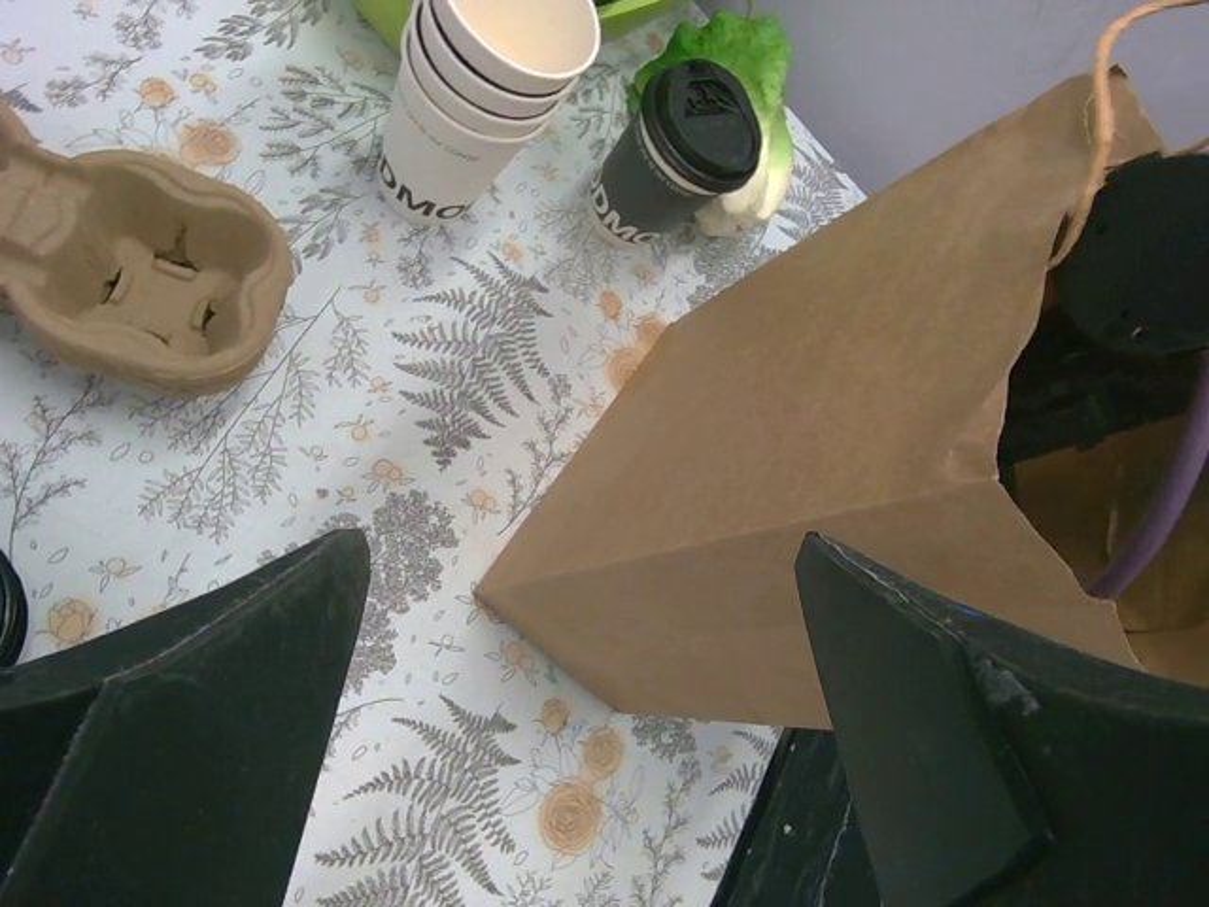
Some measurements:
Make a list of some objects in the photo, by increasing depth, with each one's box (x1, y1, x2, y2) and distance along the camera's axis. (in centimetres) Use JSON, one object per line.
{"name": "brown paper bag", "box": [478, 77, 1135, 727], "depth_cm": 24.1}
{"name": "white paper cup", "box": [429, 0, 601, 96], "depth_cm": 35.4}
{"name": "white paper cup", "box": [408, 0, 578, 119], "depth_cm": 35.6}
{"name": "white paper cup", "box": [402, 26, 557, 138], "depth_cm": 36.5}
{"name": "cardboard cup carrier", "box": [0, 100, 293, 397], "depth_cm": 37.0}
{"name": "cardboard cup carrier", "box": [378, 0, 599, 225], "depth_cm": 40.2}
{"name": "white paper cup", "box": [378, 47, 540, 225], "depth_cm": 41.9}
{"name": "black coffee cup", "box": [589, 60, 761, 246], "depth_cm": 45.4}
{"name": "green lettuce", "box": [629, 11, 793, 234], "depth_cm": 53.9}

